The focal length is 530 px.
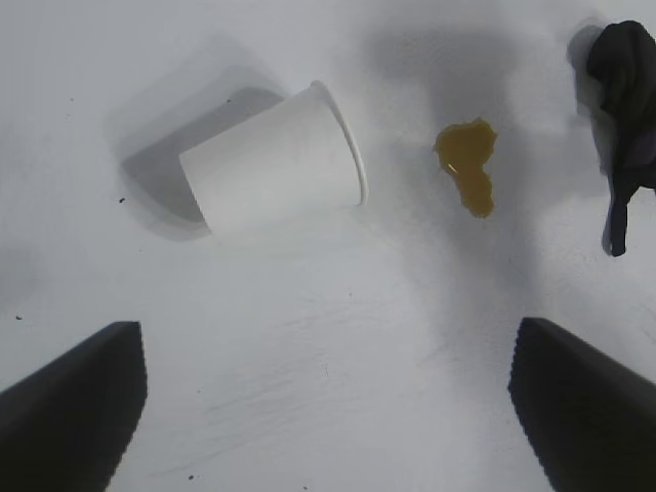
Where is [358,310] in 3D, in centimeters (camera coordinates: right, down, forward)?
(1.5, 4.9, 32.8)

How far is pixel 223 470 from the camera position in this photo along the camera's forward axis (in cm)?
30.7

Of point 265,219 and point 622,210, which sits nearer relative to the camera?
point 265,219

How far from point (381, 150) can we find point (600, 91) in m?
0.164

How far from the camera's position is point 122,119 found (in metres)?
0.281

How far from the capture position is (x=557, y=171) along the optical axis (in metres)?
0.364

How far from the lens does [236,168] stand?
24.5 cm

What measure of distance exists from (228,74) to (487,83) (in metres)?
0.166

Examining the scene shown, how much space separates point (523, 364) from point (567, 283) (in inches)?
11.07

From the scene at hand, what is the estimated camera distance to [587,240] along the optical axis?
37.5 cm

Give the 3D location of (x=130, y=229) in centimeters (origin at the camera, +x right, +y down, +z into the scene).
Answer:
(-10.9, -0.1, 28.5)

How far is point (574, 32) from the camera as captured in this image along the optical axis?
1.180ft

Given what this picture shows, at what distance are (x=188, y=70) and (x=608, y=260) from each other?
310 millimetres

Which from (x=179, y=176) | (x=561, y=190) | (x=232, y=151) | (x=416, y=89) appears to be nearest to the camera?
(x=232, y=151)

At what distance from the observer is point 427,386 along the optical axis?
345 millimetres

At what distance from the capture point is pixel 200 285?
29.8cm

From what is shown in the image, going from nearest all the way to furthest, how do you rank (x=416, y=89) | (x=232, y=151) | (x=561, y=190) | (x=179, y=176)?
(x=232, y=151), (x=179, y=176), (x=416, y=89), (x=561, y=190)

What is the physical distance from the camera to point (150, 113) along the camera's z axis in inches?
11.23

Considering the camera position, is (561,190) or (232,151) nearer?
(232,151)

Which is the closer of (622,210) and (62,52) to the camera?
(62,52)

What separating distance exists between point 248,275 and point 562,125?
0.767ft

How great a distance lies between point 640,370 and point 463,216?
18.7cm

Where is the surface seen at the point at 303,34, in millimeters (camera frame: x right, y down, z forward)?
(-18, -115, 309)
